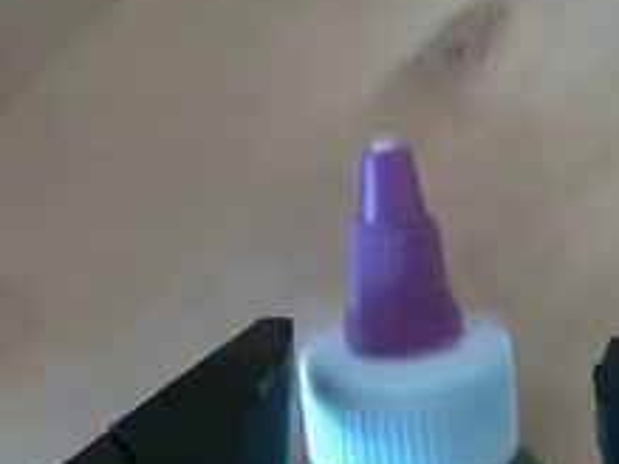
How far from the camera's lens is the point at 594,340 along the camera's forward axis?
0.454 ft

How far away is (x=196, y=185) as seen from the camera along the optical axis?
12.9 cm

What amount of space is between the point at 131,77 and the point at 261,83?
1.7 cm

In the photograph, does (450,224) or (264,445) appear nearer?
(264,445)

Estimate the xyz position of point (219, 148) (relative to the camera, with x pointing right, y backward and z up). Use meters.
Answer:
(-0.012, -0.128, 0.012)

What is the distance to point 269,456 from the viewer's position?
0.288 ft

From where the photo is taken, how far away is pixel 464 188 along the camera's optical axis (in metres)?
0.13

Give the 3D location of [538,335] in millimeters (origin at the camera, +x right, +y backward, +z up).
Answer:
(35, -137, -16)

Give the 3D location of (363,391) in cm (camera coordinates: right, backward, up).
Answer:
(0.6, -10.2, -1.8)

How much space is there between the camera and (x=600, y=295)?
13.7 cm

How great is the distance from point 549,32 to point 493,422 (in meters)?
0.06

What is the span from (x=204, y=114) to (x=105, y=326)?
3.3 centimetres

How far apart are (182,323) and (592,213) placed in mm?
62

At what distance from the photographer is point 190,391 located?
8.5 centimetres

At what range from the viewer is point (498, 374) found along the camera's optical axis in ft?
0.34

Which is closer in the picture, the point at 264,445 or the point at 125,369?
the point at 264,445

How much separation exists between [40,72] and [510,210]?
6.8cm

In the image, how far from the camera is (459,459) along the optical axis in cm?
10.1

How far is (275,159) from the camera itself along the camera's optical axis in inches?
5.06

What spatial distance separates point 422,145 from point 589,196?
26mm
